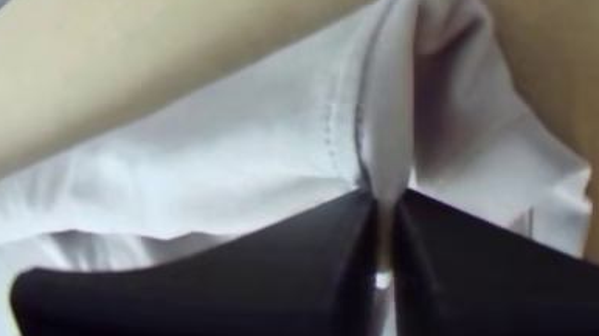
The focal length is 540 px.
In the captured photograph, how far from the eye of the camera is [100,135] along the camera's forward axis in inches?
8.87

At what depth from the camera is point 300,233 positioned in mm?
78

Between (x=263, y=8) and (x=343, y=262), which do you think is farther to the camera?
(x=263, y=8)

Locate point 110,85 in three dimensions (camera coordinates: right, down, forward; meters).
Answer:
(-0.085, -0.033, 0.226)

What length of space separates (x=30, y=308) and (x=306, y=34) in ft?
0.46

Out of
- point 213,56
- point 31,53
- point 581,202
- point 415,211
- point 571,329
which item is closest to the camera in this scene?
point 571,329

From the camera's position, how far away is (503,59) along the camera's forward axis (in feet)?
0.43

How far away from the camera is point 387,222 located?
100 millimetres

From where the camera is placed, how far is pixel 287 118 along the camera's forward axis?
16.1 centimetres

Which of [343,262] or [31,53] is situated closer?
[343,262]

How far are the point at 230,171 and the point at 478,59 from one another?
8.9 centimetres

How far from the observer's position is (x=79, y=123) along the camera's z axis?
243 millimetres

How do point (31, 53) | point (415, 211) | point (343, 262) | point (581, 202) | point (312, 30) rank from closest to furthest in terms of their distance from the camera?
point (343, 262) → point (415, 211) → point (581, 202) → point (312, 30) → point (31, 53)

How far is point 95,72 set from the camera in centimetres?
23.3

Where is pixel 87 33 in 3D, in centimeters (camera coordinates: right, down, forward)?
(-10.2, -5.9, 23.4)

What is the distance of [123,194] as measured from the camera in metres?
0.21

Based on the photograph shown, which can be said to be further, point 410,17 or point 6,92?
point 6,92

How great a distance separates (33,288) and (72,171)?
20.4 cm

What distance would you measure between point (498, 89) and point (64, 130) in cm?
21.1

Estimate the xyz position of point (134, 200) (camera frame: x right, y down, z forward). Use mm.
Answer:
(-67, 15, 209)

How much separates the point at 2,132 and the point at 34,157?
49 millimetres

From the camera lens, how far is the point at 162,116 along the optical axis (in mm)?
200

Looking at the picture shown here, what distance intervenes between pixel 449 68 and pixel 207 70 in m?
0.10
